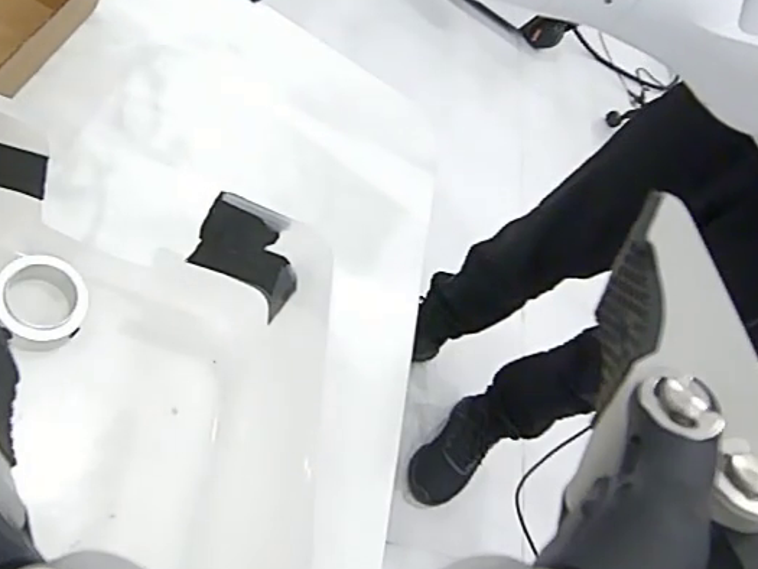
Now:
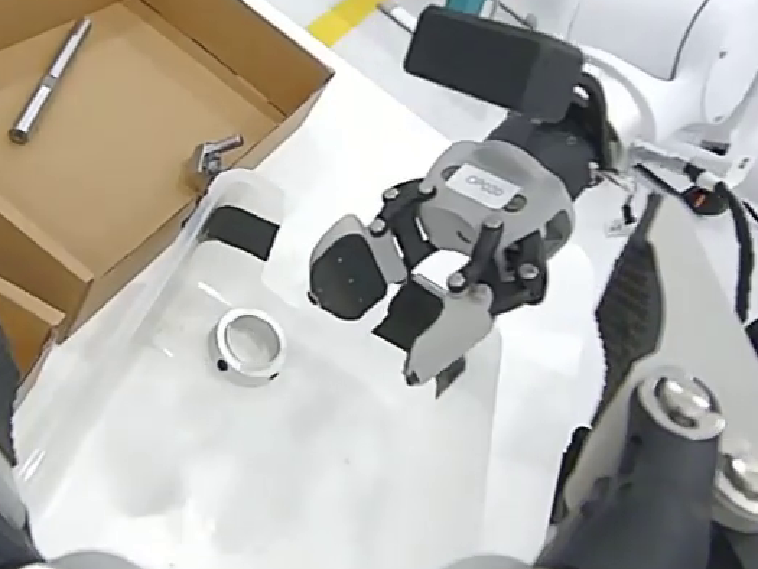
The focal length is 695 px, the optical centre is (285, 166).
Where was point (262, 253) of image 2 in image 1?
[34, 190]
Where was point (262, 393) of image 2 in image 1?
[61, 354]
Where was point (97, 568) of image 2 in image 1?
on the gripper
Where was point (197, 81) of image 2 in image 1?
out of view
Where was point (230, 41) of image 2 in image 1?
out of view
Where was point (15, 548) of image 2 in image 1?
on the gripper
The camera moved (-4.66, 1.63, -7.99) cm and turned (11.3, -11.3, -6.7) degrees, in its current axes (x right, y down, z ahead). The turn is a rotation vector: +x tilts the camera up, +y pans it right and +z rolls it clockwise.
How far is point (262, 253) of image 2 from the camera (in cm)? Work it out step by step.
Same point in image 1: (34, 190)
Lens distortion: small
Without the rotation = (34, 190) rotated by (-11.3, 11.3, 6.7) degrees = (168, 304)
Shift in x = 168 - 262 = -94 px
Pixels from centre = 168 - 285 = -117 px
Depth = (focal length * move right - pixels from centre * move ahead) / shift = (695 * (-4.66) - (-117) * (-7.99)) / (-94) = (-3238.7 - 934.83) / (-94) = -4173.53 / (-94) = 44.4 cm
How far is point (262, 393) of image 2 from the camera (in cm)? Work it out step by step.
Same point in image 1: (61, 354)
Lens distortion: small
Without the rotation = (61, 354) rotated by (-11.3, 11.3, 6.7) degrees = (166, 477)
Shift in x = 166 - 262 = -96 px
Pixels from centre = 166 - 285 = -119 px
Depth = (focal length * move right - pixels from centre * move ahead) / shift = (695 * (-4.66) - (-119) * (-7.99)) / (-96) = (-3238.7 - 950.81) / (-96) = -4189.51 / (-96) = 43.6 cm
